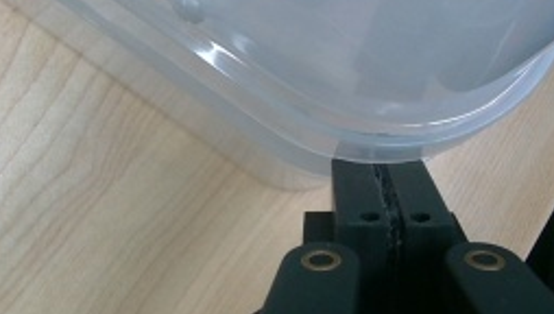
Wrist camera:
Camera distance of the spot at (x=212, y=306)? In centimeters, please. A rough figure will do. Roughly 20 centimeters.
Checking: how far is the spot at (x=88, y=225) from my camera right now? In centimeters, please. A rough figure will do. Somewhere near 20 centimeters.
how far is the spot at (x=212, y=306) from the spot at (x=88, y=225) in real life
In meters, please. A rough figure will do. Somewhere around 0.06 meters.
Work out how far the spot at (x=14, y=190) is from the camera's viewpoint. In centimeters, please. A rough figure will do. 20 centimeters from the camera.
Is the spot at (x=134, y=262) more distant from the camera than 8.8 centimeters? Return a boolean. True
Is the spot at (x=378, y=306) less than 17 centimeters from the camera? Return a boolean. True
